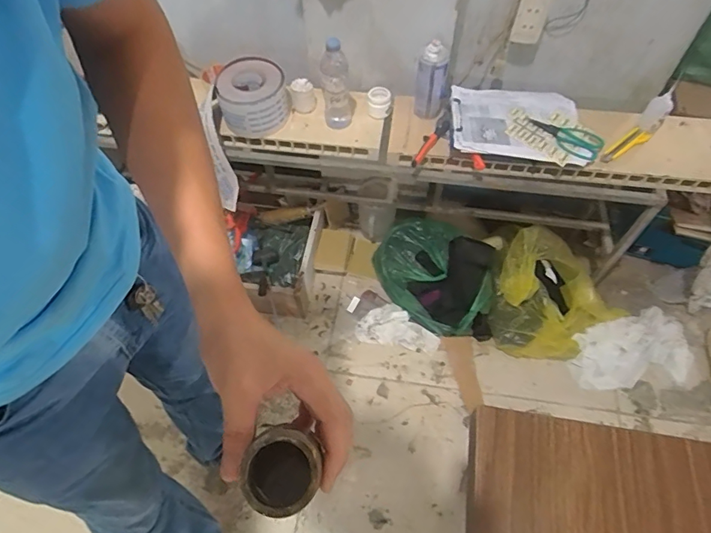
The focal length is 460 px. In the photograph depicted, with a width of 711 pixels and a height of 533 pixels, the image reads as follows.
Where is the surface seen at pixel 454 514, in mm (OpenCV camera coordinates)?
(238, 601, 1107)

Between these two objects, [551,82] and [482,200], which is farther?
[482,200]

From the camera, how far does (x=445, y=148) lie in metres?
1.068

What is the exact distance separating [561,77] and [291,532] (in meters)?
1.313

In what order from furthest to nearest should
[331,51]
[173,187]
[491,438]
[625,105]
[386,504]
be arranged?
1. [625,105]
2. [386,504]
3. [331,51]
4. [491,438]
5. [173,187]

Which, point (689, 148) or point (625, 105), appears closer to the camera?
point (689, 148)

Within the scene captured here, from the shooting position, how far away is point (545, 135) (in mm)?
1056

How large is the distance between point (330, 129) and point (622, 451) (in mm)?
929

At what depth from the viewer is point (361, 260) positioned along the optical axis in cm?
153.4

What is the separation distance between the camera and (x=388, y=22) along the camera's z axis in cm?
107.6

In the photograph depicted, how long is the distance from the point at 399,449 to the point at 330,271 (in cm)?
56.9

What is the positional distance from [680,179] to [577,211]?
37.2 cm

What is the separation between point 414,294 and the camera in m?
1.310

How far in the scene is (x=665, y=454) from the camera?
41.0 cm

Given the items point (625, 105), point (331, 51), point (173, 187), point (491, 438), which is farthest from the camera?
point (625, 105)

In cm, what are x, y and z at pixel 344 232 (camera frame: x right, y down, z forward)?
(-3.6, -11.0, 149.2)

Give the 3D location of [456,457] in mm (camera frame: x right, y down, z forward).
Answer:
(260, 492, 1181)

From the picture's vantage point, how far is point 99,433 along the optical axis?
597mm

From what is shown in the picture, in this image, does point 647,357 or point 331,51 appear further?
point 647,357

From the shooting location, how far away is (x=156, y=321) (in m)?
0.617

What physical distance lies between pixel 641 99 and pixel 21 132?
139.5 centimetres

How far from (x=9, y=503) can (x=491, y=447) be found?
1.308 meters

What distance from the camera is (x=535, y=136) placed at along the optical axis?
1.048 m
